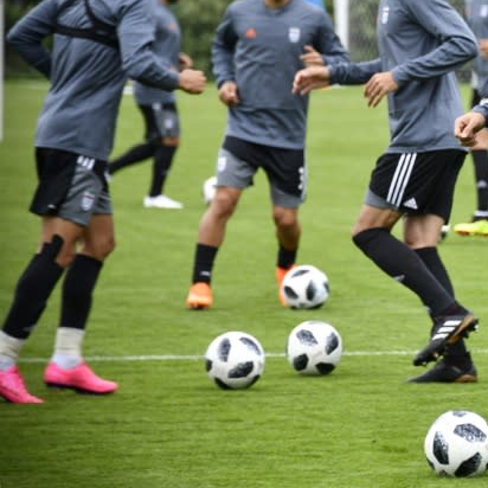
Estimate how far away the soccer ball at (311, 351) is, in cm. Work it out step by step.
Edge pixels: (286, 347), (343, 347)
Actual size ≈ 28.5 cm
Size in the image = 343 - 286 = 57 px
Focal length ≈ 3100 px
Distance = focal length · actual size / size in the image = 3100 · 28.5 / 57 = 1550.0 cm
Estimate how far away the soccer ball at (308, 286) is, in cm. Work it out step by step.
Edge pixels: (280, 287), (329, 287)
Actual size ≈ 31.2 cm
Size in the image = 329 - 280 = 49 px
Distance = focal length · actual size / size in the image = 3100 · 31.2 / 49 = 1973.9 cm
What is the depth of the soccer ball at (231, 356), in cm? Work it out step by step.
Edge pixels: (204, 360), (265, 360)
Actual size ≈ 29.9 cm
Size in the image = 265 - 204 = 61 px
Distance = focal length · actual size / size in the image = 3100 · 29.9 / 61 = 1519.5 cm
